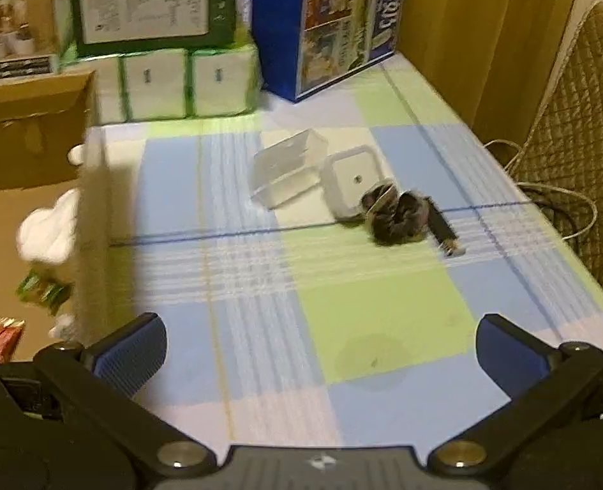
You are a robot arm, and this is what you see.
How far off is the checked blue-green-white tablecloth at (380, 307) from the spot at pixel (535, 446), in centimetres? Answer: It's about 35.8 cm.
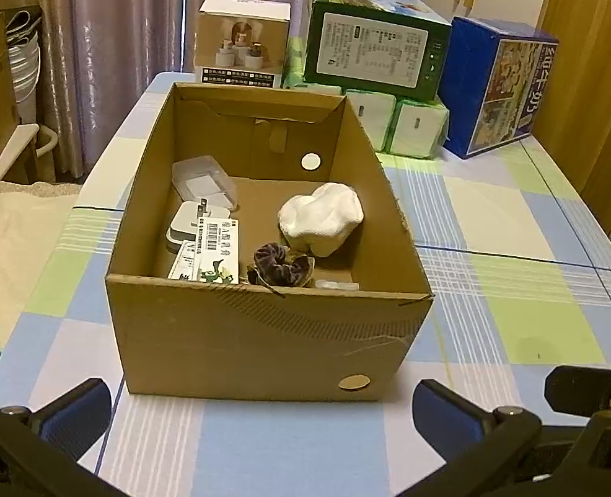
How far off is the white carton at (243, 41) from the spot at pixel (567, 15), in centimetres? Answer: It's about 68.7 cm.
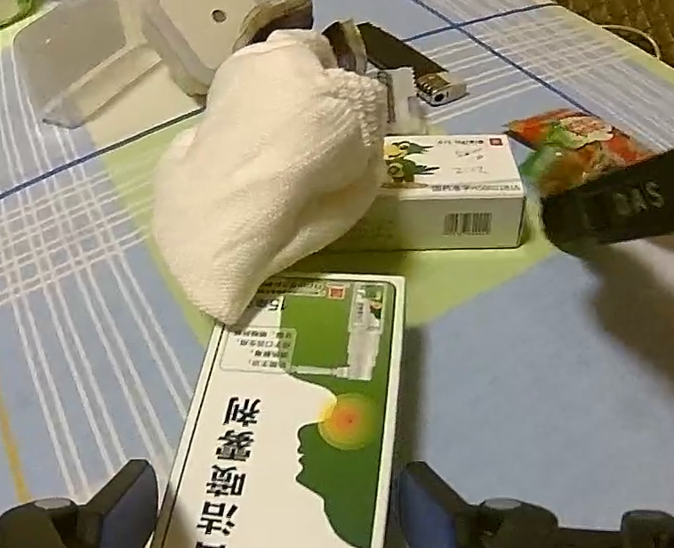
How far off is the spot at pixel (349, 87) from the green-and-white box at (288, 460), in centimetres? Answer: It's about 10.9 cm.
